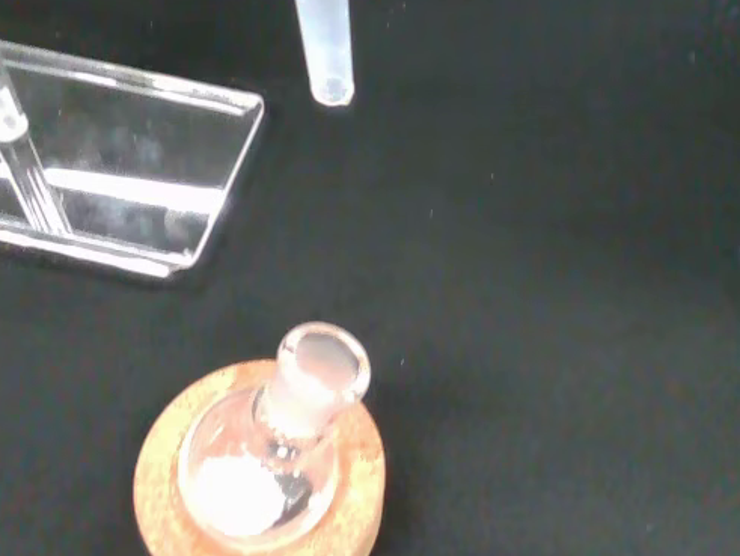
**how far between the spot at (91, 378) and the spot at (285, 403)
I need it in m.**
0.121 metres

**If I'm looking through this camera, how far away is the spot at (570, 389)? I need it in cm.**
34.9 centimetres

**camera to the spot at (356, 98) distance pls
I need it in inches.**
16.9 inches

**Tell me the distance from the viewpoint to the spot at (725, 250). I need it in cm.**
38.7 centimetres

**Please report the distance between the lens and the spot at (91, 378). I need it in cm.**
34.7 centimetres

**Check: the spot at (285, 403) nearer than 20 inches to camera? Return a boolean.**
True

